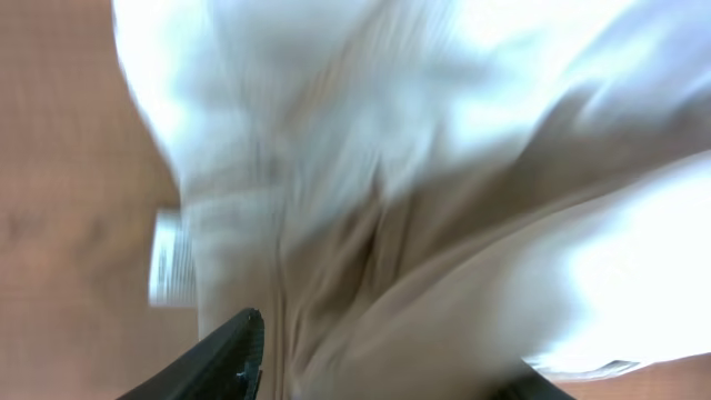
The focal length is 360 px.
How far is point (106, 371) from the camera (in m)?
0.213
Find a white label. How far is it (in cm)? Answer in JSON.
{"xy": [168, 261], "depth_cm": 18.4}
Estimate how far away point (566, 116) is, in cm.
16.3
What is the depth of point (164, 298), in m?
0.194
